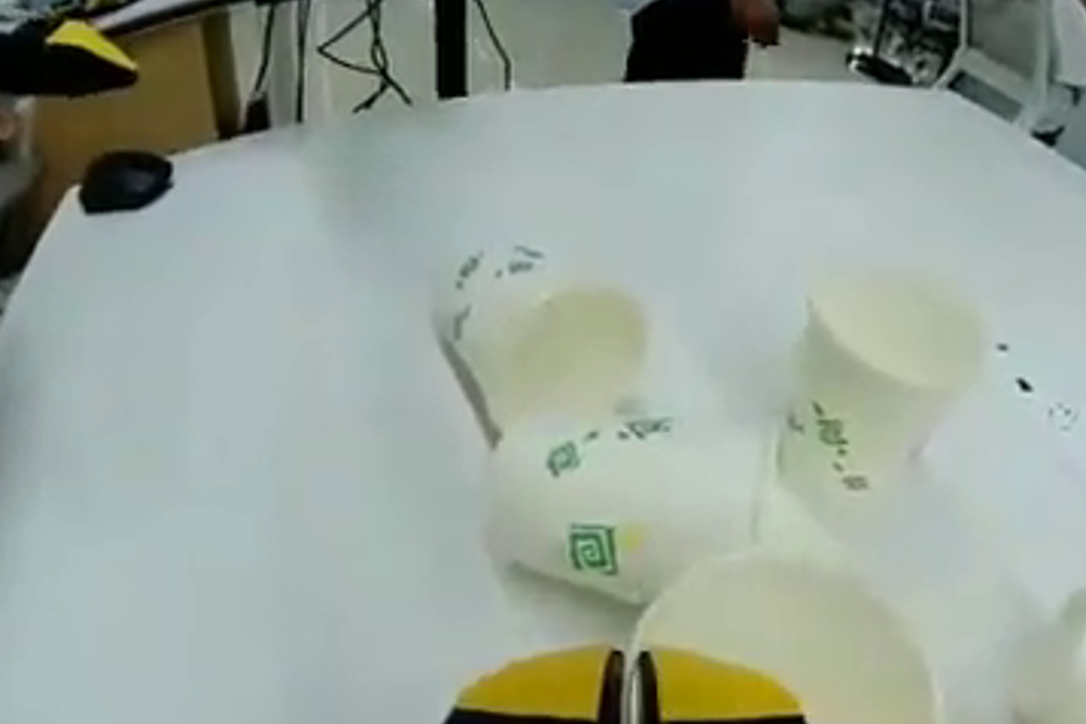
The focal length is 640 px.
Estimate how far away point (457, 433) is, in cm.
26.6
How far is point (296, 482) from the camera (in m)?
0.234
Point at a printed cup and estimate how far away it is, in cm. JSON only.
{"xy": [609, 506], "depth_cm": 18.1}
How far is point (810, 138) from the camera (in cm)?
60.4
